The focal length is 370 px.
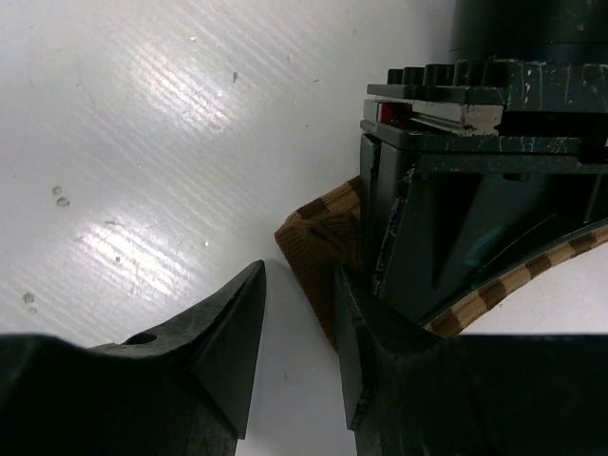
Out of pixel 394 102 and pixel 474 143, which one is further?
pixel 394 102

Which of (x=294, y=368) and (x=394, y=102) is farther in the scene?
(x=294, y=368)

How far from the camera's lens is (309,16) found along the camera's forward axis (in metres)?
0.16

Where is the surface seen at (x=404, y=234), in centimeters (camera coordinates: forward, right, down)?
(11.7, 2.9, 0.2)

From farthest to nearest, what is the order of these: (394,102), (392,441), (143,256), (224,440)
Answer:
(143,256) → (394,102) → (224,440) → (392,441)

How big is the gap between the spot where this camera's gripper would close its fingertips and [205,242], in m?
0.04

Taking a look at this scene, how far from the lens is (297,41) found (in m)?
0.16

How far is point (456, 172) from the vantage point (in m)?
0.10

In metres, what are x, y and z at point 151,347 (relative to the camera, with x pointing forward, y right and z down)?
(0.069, -0.030, 0.022)

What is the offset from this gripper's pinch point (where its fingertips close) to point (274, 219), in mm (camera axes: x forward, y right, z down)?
(6, -10, -21)

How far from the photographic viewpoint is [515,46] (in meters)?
0.10

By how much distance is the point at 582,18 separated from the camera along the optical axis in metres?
0.09

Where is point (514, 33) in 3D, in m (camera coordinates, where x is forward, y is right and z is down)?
(0.097, 0.053, -0.051)

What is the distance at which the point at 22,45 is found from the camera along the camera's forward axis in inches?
5.65

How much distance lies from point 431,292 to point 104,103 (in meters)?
0.14

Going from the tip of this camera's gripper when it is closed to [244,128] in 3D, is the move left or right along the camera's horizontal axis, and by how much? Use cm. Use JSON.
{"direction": "left", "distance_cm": 2.2}

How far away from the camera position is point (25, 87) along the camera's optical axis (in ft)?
0.47

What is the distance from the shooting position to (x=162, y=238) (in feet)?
0.49

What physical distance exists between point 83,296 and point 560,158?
0.553ft

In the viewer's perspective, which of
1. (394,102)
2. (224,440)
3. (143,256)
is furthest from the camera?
(143,256)

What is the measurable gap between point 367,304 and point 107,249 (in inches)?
4.19

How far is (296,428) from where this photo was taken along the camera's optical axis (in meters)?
0.15

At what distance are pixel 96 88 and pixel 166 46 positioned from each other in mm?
33

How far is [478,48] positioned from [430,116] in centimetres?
2.7

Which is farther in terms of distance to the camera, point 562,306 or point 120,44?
point 562,306

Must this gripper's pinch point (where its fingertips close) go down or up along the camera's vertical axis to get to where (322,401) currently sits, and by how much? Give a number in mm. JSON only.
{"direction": "down", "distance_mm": 55}

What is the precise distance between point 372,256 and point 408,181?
0.04m
